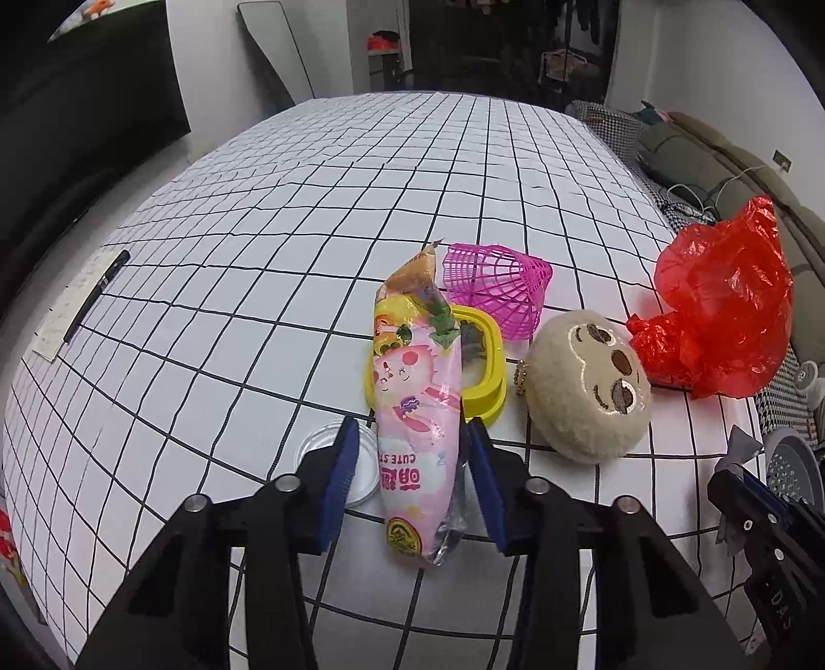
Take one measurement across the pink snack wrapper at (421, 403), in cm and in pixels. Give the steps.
Physical size ≈ 3.1 cm
Edge pixels: (370, 404), (461, 403)
Apparent size = √((461 - 370)² + (404 - 403)²) = 91 px
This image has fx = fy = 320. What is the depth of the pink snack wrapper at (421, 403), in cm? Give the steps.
Distance from the camera = focal length · physical size / apparent size = 320 · 3.1 / 91 = 10.9 cm
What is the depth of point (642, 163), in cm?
112.0
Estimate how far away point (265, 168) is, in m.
0.36
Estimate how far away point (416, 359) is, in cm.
10.6
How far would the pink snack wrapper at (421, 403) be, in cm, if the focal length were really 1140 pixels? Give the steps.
Distance from the camera = focal length · physical size / apparent size = 1140 · 3.1 / 91 = 38.8 cm
